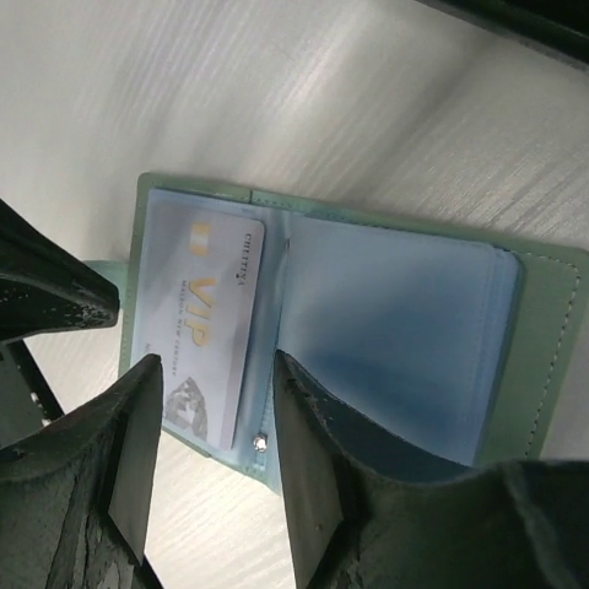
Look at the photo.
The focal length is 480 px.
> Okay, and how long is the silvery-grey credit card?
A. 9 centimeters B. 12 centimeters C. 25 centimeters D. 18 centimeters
A. 9 centimeters
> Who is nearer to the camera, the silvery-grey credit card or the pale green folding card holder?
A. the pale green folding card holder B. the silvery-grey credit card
A. the pale green folding card holder
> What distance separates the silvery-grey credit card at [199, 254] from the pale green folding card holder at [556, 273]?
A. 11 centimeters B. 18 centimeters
A. 11 centimeters
